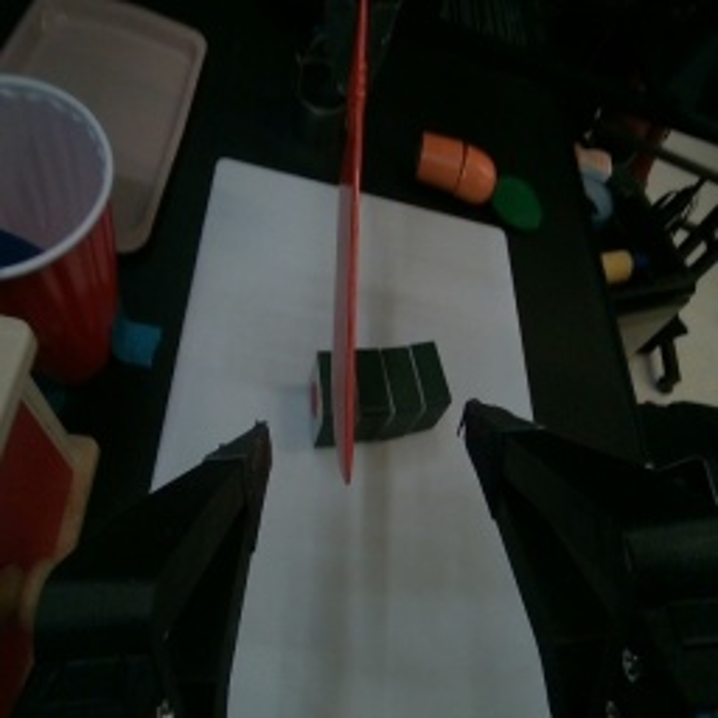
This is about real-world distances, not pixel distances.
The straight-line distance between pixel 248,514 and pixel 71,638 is 2 inches.
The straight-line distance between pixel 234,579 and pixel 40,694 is 2 inches.
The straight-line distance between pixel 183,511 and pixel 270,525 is 7 inches.
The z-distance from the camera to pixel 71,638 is 3 inches.
